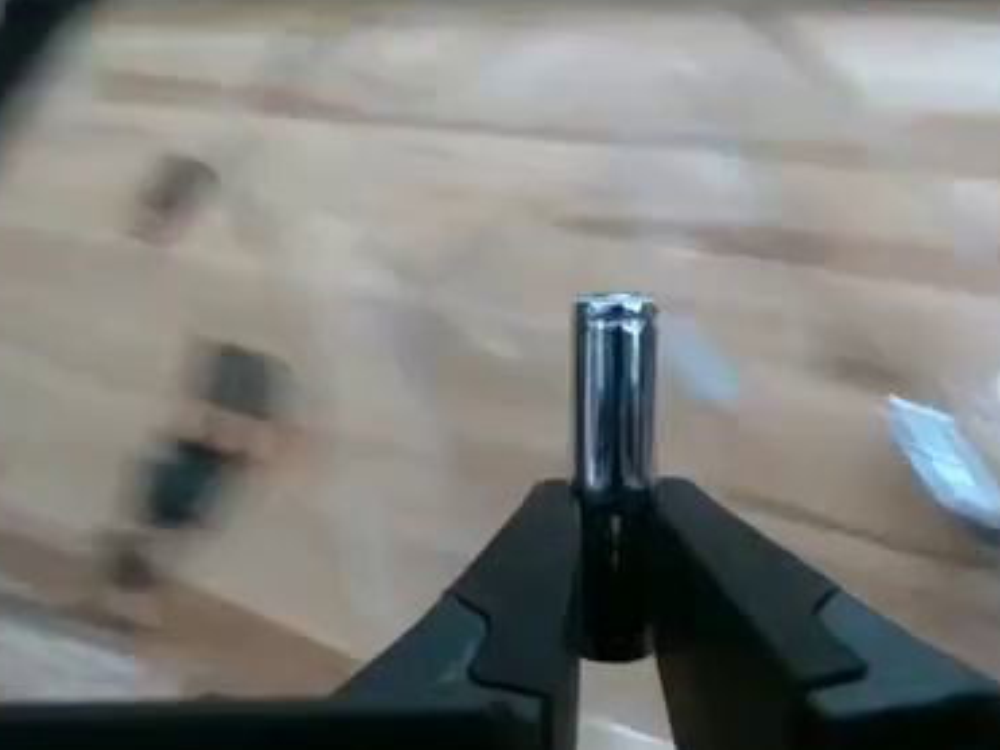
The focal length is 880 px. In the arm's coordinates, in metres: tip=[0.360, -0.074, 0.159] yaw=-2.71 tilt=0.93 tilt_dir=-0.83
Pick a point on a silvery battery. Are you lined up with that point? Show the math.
Silvery battery: pixel (610, 395)
Where the gripper would land if it went straight down: (618, 517)
Error right in the image ≈ 0.005 m
Error up in the image ≈ 0.009 m
Image right, in the arm's axes = (cos(yaw), sin(yaw)) = (cos(-2.71), sin(-2.71)) = (-0.908, -0.418)
Image up, in the arm's axes = (-sin(yaw), cos(yaw)) = (0.418, -0.908)
Move = error right * image right + error up * image up = 0.005 * (-0.908, -0.418) + 0.009 * (0.418, -0.908) = (-0.001, -0.010) m
Goal = tip + move = (0.360, -0.074) + (-0.001, -0.010) = (0.359, -0.084) m
Distance to move = sqrt((-0.001)^2 + (-0.010)^2) = 0.010 m
Lined up (within 0.02 m)? 0.010 < 0.02, so yes
